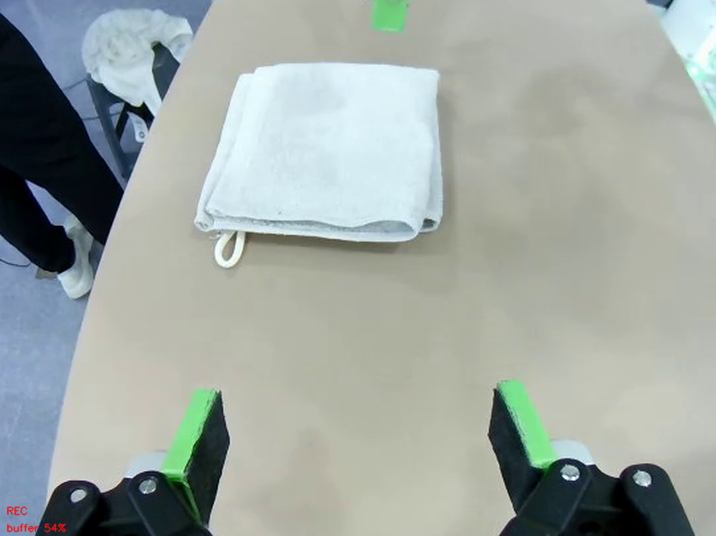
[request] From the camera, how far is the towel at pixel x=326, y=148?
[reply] 38.2 centimeters
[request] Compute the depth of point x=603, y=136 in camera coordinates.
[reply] 40.3 centimeters
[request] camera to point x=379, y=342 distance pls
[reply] 31.9 centimeters
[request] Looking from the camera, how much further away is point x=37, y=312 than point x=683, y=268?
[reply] 97.1 centimeters
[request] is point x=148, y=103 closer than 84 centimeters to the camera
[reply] no
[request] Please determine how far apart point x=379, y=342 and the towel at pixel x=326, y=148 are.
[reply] 16.5 centimeters
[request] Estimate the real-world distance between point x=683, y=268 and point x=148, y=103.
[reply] 130.5 centimeters
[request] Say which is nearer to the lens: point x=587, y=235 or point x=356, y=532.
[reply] point x=356, y=532
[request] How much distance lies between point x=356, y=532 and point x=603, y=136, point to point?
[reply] 39.5 centimeters
